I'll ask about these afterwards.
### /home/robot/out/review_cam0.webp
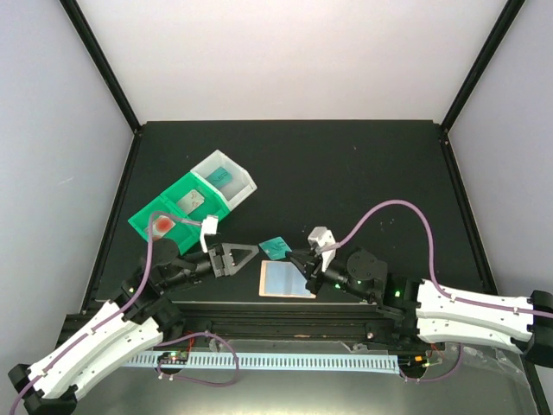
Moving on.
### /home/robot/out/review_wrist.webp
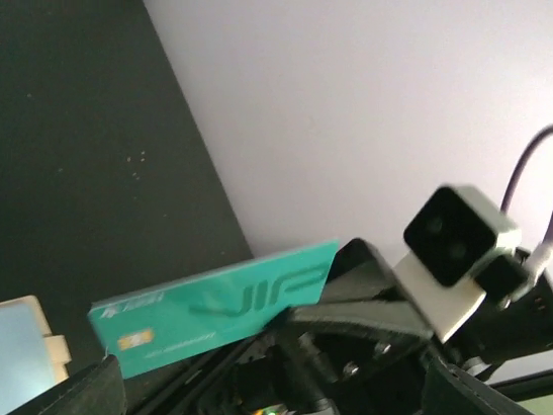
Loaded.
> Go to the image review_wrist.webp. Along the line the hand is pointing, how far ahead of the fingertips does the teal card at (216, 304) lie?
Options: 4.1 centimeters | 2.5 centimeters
4.1 centimeters
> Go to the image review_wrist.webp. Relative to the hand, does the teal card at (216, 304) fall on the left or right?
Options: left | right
left
